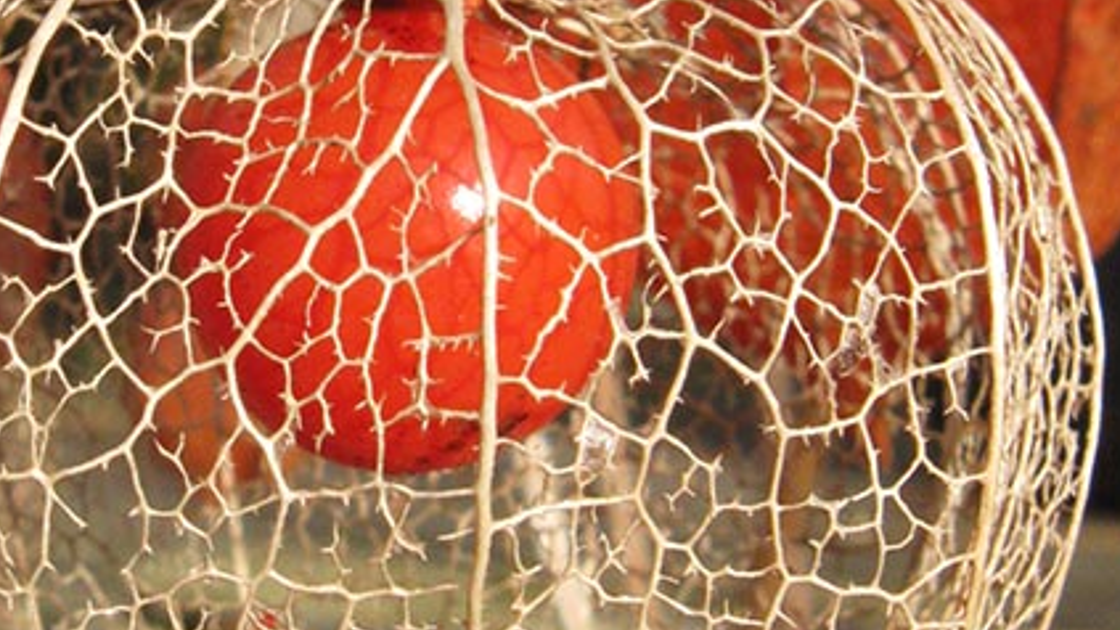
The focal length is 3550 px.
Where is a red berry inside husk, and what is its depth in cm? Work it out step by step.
Position in the image: (406, 234)
Edges: (184, 287), (634, 181)
Size in the image = sqrt((634 - 184)^2 + (287 - 181)^2) = 462 px
Actual size: about 1.5 cm
Distance from the camera = focal length * actual size / size in the image = 3550 * 1.5 / 462 = 11.5 cm
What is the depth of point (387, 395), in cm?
11.0
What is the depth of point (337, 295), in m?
0.112
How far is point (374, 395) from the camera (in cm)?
11.0
